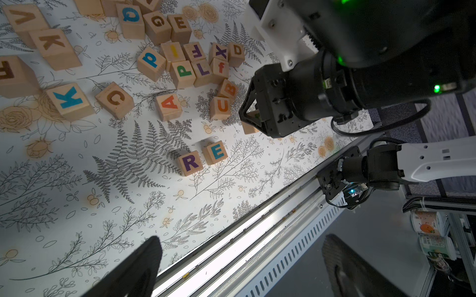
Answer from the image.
What's the range from the camera to the plain-wood letter block at (50, 39)?
0.196 m.
What's the range from the camera to the cube at (114, 99)?
0.217 m.
With depth held fixed, what translation aligns the gripper with the plain-wood letter block at (50, 39)?
Left: 0.223 m; up: 0.106 m.
what sideways move puts the gripper in line with the cube at (114, 99)?
Left: 0.163 m.
In the wrist cam, what up/down offset separates the end effector's pointing axis from the cube at (114, 99)?
Up: 0.042 m.
